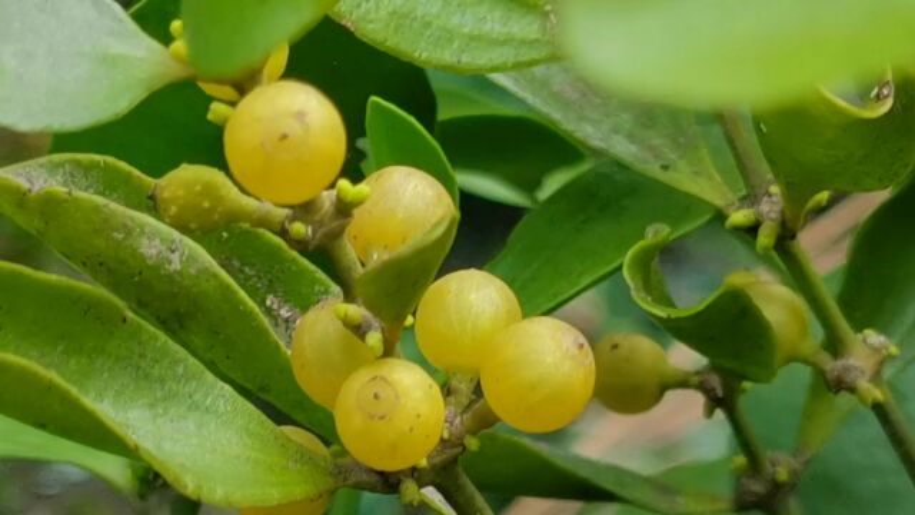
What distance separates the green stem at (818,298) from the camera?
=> approximately 16.6 cm
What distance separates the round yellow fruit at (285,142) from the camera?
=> approximately 13.3 cm
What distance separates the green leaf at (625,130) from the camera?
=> approximately 17.2 cm
